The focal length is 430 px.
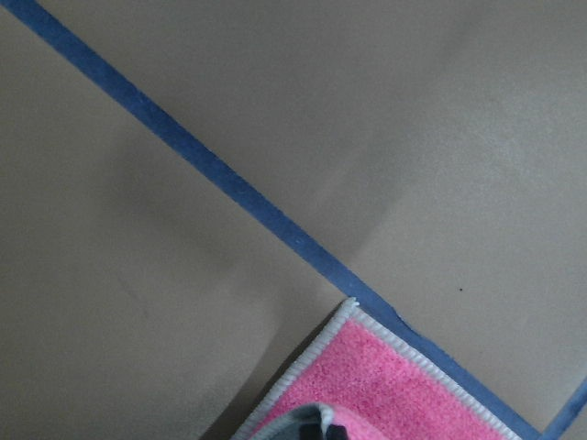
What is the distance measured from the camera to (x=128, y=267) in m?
0.19

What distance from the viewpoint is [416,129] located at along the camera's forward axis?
20.0 centimetres

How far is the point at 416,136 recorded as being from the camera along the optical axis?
0.20 meters

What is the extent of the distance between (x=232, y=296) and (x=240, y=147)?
0.07 m

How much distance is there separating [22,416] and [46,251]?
0.07 metres

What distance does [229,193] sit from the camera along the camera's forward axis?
191 mm

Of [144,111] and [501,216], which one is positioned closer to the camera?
[144,111]

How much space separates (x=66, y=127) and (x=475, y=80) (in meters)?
0.18

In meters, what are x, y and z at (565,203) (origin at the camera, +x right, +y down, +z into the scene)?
(0.136, -0.009, 0.213)

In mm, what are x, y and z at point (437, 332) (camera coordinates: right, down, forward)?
(70, 54, 208)

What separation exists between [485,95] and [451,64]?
22 mm

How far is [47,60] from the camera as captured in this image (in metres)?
0.18

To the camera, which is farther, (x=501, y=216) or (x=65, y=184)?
(x=501, y=216)

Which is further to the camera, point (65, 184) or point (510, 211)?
point (510, 211)

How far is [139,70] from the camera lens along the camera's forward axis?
0.18 meters

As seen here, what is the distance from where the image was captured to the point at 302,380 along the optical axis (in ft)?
0.65

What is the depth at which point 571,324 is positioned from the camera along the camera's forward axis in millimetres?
218

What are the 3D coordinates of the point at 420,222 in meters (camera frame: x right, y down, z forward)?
(0.060, 0.000, 0.203)

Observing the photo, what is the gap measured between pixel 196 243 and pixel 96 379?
2.95 inches

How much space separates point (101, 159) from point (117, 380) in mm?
98

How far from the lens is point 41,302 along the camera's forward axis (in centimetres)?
18.3
